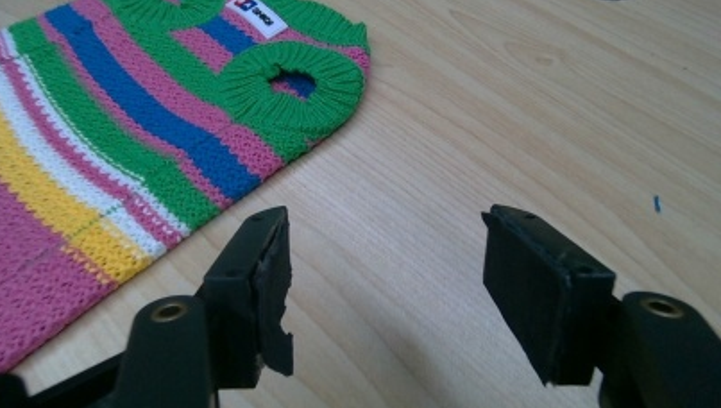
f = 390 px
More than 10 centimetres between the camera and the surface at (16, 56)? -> Yes.
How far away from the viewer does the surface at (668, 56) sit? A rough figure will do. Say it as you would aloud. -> Twenty-two centimetres.
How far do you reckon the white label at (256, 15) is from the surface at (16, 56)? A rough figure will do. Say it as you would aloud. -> Twelve centimetres.
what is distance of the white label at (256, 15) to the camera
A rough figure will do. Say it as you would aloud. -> Twenty-one centimetres.
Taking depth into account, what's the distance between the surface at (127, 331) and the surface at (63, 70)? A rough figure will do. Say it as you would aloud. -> Fourteen centimetres.
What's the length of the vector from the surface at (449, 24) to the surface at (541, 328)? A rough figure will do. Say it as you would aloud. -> Twenty centimetres.
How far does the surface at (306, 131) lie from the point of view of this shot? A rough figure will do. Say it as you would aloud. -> Eighteen centimetres.
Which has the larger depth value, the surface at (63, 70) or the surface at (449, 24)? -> The surface at (449, 24).
